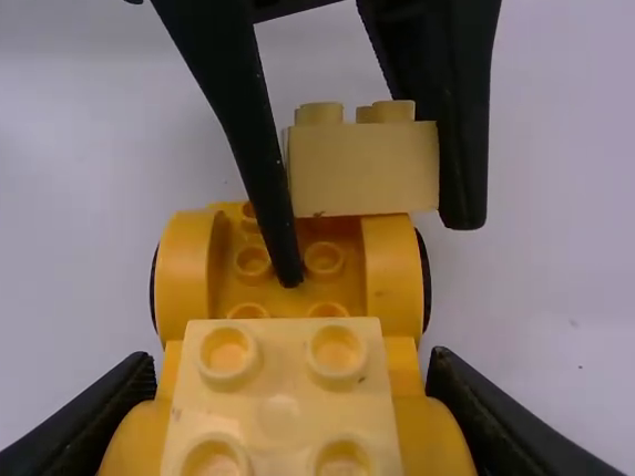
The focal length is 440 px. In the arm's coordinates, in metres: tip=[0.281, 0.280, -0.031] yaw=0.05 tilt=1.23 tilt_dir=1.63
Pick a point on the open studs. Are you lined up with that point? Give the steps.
Open studs: pixel (323, 259)
Going straight down, the gripper lands at: (289, 374)
Offset right in the picture: about 0.009 m
Offset up in the picture: about 0.021 m
Picture right, in the arm's axes = (cos(yaw), sin(yaw)) = (cos(0.05), sin(0.05)) = (0.999, 0.050)
Picture up, in the arm's axes = (-sin(yaw), cos(yaw)) = (-0.050, 0.999)
Move = offset right * picture right + offset up * picture up = 0.009 * (0.999, 0.050) + 0.021 * (-0.050, 0.999) = (0.008, 0.021) m
Target = tip + move = (0.281, 0.280) + (0.008, 0.021) = (0.289, 0.301) m
Distance to move = sqrt(0.008^2 + 0.021^2) = 0.022 m
Lined up (within 0.02 m)? 0.022 >= 0.02, so no
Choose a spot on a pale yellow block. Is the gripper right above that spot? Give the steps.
Pale yellow block: pixel (362, 169)
Going straight down, the gripper lands at: (289, 374)
Offset right in the picture: about 0.017 m
Offset up in the picture: about 0.028 m
Picture right, in the arm's axes = (cos(yaw), sin(yaw)) = (cos(0.05), sin(0.05)) = (0.999, 0.050)
Picture up, in the arm's axes = (-sin(yaw), cos(yaw)) = (-0.050, 0.999)
Move = offset right * picture right + offset up * picture up = 0.017 * (0.999, 0.050) + 0.028 * (-0.050, 0.999) = (0.016, 0.029) m
Target = tip + move = (0.281, 0.280) + (0.016, 0.029) = (0.297, 0.309) m
Distance to move = sqrt(0.016^2 + 0.029^2) = 0.033 m
Lined up (within 0.02 m)? 0.033 >= 0.02, so no
